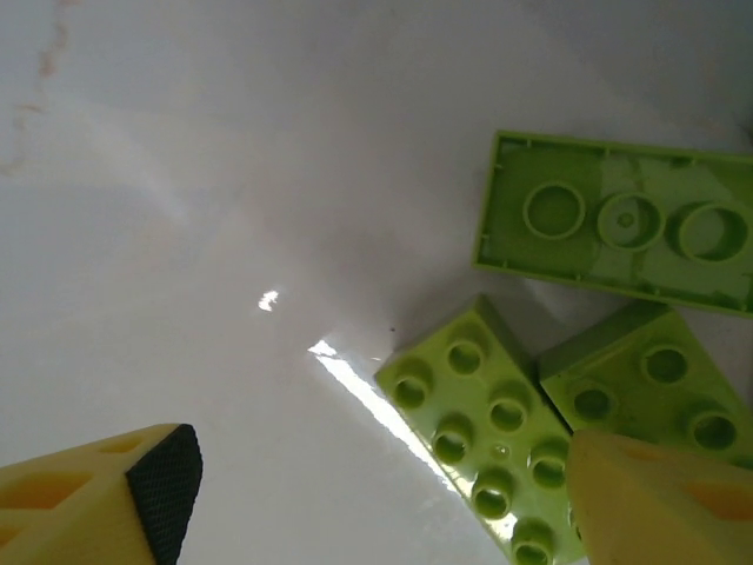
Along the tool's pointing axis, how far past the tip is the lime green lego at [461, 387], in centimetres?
1.9
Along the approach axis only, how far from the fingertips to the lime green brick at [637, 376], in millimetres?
10
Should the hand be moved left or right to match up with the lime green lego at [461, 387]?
right
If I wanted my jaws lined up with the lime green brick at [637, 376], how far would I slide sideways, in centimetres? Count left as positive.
-5.5
